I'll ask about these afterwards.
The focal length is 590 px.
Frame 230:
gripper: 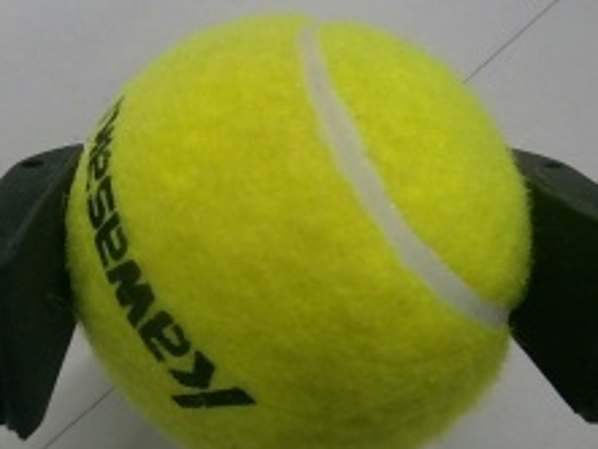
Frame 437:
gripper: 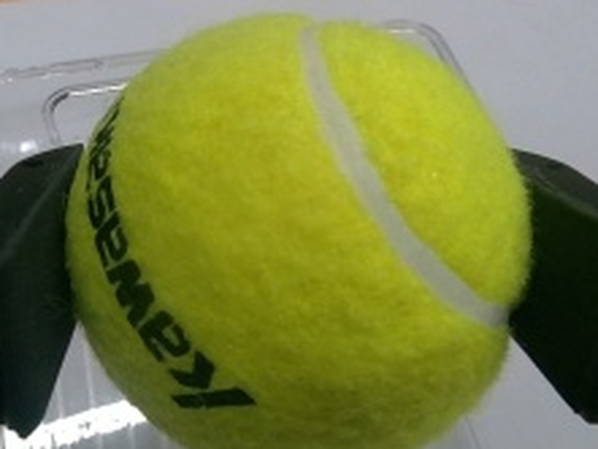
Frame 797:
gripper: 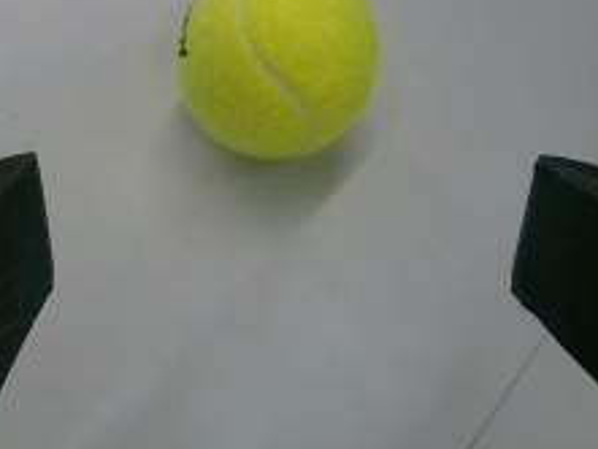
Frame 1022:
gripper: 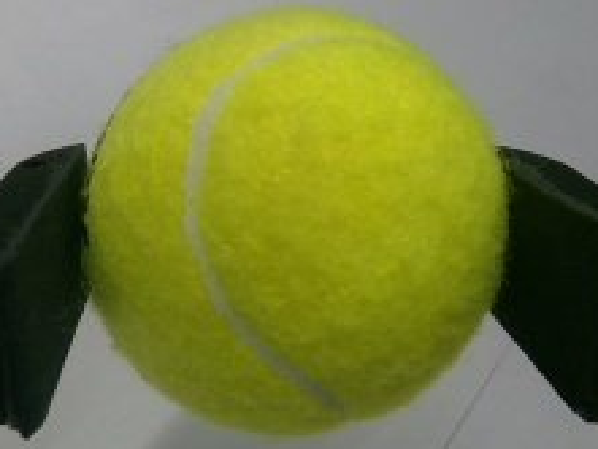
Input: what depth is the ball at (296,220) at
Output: 8.0 cm
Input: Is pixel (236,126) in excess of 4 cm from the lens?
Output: yes
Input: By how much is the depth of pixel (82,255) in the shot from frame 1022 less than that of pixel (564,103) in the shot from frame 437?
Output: 19.0 cm
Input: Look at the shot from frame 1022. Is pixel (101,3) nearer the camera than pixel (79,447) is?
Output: no
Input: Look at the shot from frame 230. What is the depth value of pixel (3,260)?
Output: 7.1 cm
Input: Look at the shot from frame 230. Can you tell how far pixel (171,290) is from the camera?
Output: 7.3 cm
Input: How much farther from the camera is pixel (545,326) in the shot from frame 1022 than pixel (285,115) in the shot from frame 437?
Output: 2.4 cm
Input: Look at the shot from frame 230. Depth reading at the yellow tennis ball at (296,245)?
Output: 6.9 cm
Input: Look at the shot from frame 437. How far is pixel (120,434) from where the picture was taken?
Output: 18.3 cm
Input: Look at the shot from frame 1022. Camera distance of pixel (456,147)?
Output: 9.0 cm
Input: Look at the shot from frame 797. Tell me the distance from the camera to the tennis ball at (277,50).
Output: 17.1 cm
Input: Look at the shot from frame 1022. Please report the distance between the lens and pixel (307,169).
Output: 8.1 cm
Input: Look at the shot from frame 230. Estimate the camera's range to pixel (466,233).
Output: 7.5 cm
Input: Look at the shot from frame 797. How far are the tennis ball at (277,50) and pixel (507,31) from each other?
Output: 15.3 cm
